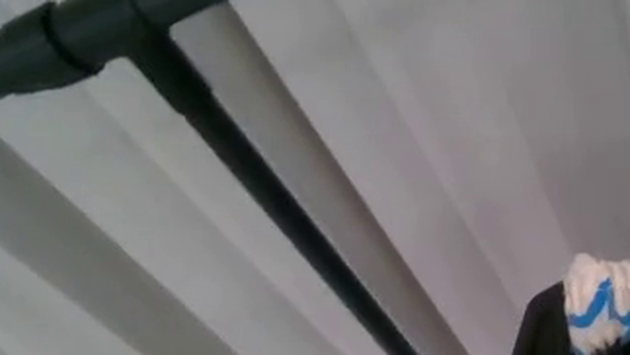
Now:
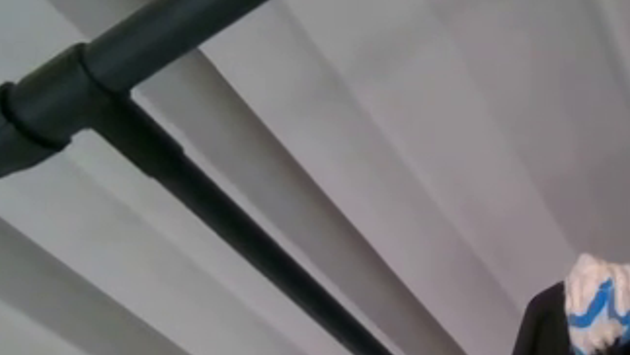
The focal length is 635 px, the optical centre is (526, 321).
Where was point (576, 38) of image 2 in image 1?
[596, 25]
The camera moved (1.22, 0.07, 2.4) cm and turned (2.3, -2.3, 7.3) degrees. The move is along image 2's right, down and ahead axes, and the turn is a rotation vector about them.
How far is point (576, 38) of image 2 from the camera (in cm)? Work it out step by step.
Match in image 1: (596, 25)
Lens distortion: small
With the camera's turn undone = (596, 25) rotated by (-2.3, 2.3, -7.3) degrees = (584, 46)
Shift in x = 584 - 576 = 8 px, too small to triangulate
Depth by eye ≈ 78.6 cm
